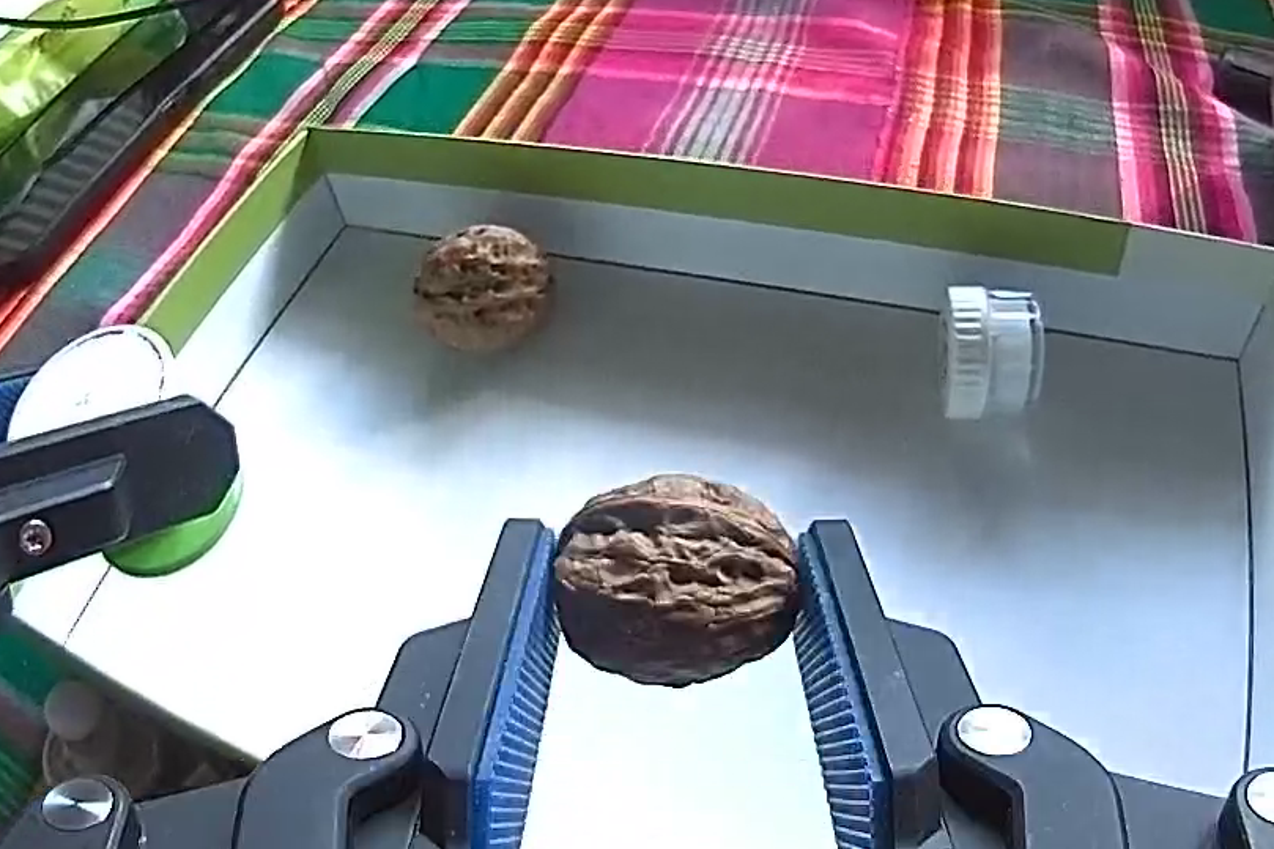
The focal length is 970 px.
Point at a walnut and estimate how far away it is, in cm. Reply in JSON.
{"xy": [676, 574], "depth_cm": 10.8}
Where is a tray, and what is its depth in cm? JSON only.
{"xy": [1123, 553], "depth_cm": 17.0}
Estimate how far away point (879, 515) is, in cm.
18.5
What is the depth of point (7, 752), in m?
0.162
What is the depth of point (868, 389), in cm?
20.6
